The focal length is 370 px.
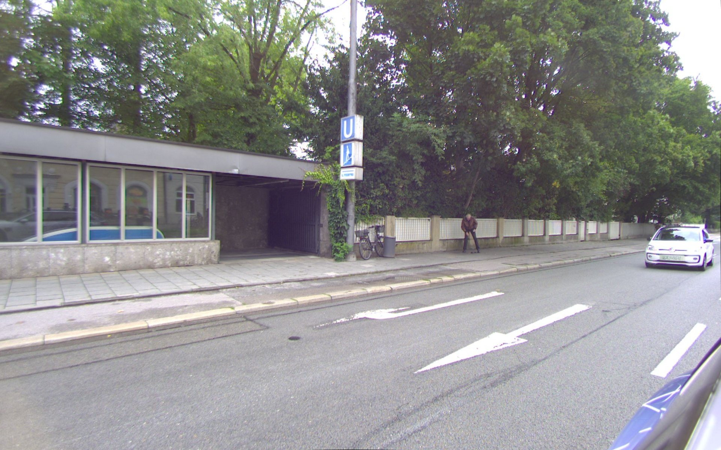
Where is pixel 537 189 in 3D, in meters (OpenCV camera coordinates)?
(10.14, -1.65, 20.76)

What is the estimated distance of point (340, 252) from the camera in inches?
466

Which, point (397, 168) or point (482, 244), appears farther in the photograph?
point (482, 244)

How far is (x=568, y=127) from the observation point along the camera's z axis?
1512 centimetres

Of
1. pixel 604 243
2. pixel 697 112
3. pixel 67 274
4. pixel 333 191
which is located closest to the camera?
pixel 67 274

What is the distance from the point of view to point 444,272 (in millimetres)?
10814

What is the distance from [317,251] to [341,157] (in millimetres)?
3148

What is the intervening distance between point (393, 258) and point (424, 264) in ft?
3.99

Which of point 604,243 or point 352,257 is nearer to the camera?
point 352,257

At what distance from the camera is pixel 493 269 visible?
38.3 ft

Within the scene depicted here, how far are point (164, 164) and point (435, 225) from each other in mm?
10601

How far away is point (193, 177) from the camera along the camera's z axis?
39.6 ft

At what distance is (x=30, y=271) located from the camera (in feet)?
25.3

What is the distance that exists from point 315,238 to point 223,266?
3591 millimetres

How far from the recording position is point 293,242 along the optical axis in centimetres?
1376

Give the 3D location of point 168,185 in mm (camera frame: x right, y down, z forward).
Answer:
(-6534, -1203, 12997)

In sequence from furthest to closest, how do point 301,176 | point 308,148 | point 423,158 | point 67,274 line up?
point 423,158
point 308,148
point 301,176
point 67,274

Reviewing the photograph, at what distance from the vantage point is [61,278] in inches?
303

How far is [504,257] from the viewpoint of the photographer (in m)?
14.9

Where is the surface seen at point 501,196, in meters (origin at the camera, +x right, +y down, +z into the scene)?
(7.75, -1.25, 19.79)

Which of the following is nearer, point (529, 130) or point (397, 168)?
point (397, 168)

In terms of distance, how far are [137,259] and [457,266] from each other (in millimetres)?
9065

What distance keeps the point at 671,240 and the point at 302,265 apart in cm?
1290
